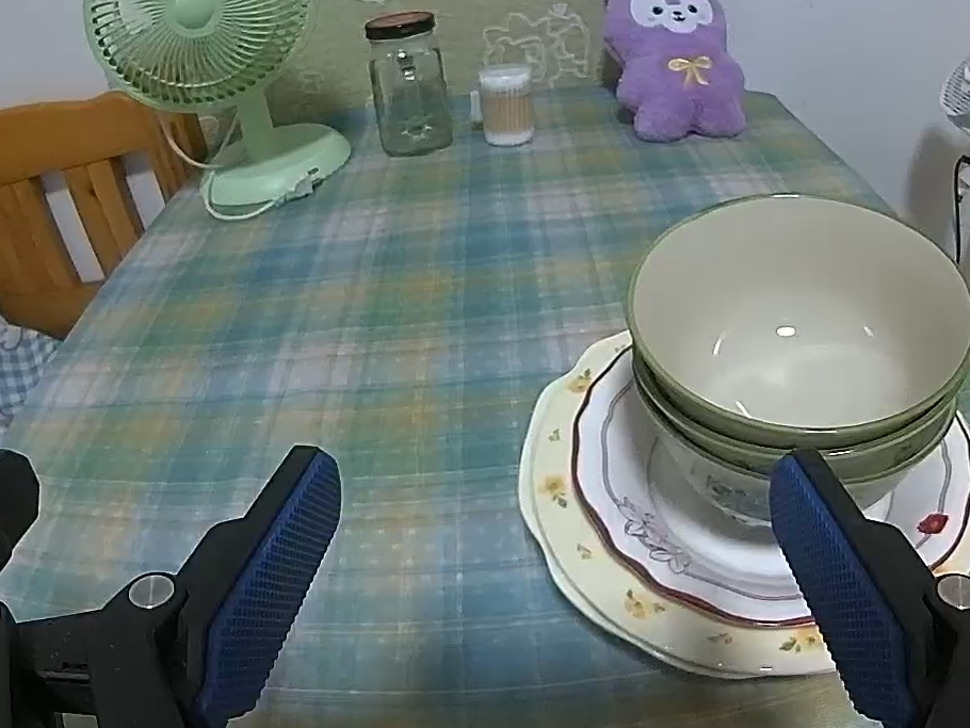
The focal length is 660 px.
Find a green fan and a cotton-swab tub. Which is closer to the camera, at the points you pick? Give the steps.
Green fan: pixel (205, 20), depth ≈ 45.9 cm
Cotton-swab tub: pixel (505, 107), depth ≈ 64.5 cm
Depths: 45.9 < 64.5
Closer: green fan
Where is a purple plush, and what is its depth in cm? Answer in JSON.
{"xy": [675, 51], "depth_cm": 63.2}
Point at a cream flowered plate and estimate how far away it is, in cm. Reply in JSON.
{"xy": [548, 490], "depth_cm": 26.4}
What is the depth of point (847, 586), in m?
0.080
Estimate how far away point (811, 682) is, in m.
0.214
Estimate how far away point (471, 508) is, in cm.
30.4
